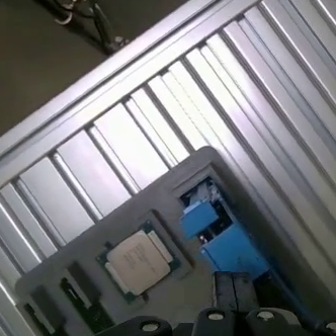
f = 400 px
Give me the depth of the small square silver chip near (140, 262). ~31.2 cm
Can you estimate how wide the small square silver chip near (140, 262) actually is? ~4.7 cm
